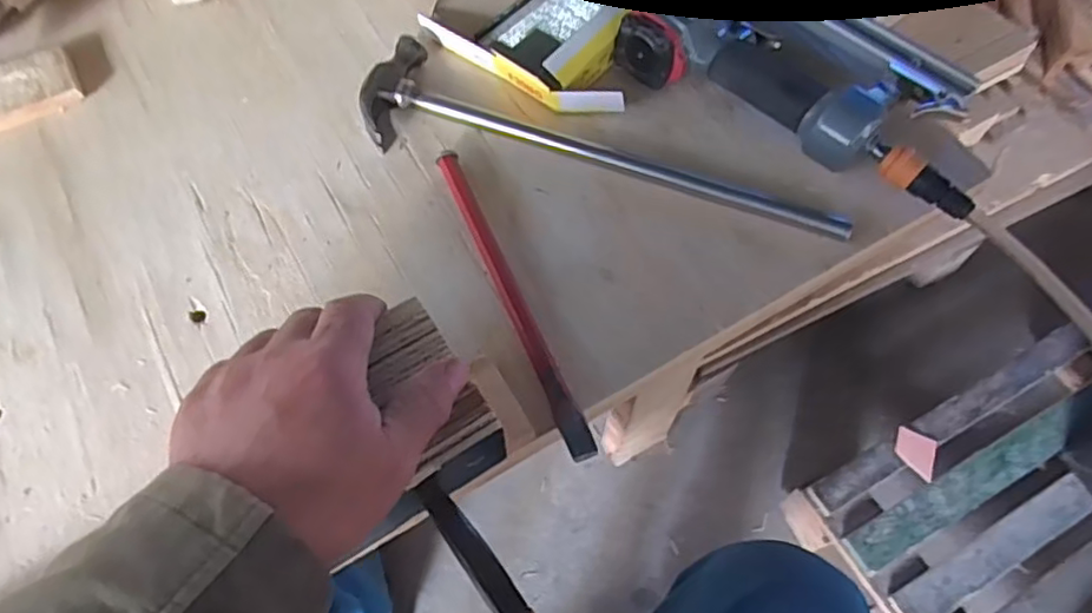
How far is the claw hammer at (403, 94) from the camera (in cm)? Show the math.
Edge pixels: (395, 44), (851, 237)
True size across the line of sight ~ 36.7 cm
Size in pixels = sqrt((851 - 395)**2 + (237 - 44)**2) = 495 px
Focal length ~ 690 px
Depth = focal length * true size / size in pixels = 690 * 36.7 / 495 = 51.2 cm
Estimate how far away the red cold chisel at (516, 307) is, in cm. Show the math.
Edge pixels: (441, 155), (589, 458)
True size across the line of sight ~ 22.1 cm
Size in pixels = sqrt((589 - 441)**2 + (458 - 155)**2) = 337 px
Depth = focal length * true size / size in pixels = 690 * 22.1 / 337 = 45.2 cm
